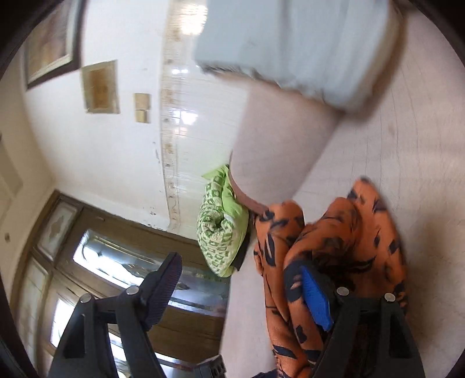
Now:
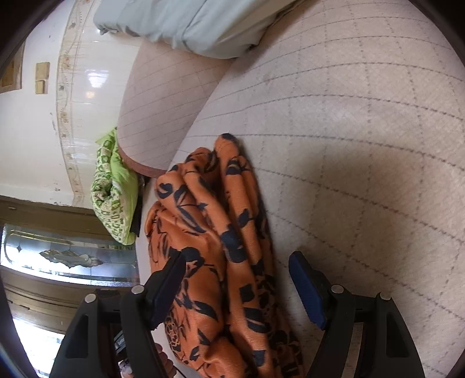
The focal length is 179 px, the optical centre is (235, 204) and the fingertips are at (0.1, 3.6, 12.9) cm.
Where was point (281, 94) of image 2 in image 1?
[408, 144]
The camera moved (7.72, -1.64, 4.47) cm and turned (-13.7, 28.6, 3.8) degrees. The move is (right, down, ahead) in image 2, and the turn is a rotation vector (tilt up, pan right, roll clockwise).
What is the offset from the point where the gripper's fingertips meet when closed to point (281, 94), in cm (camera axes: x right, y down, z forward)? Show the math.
Match in image 1: (408, 144)
Lens distortion: too large to triangulate
Depth ~ 14.7 cm
Right of the camera ~ 4.5 cm
Down from the camera ~ -10.7 cm
From the fingertips = (right, down, depth) - fingertips = (4.5, -10.7, 14.7) - (0.1, 3.6, 12.9) = (4.4, -14.3, 1.8) cm
Would closing now pinch that exact spot? no
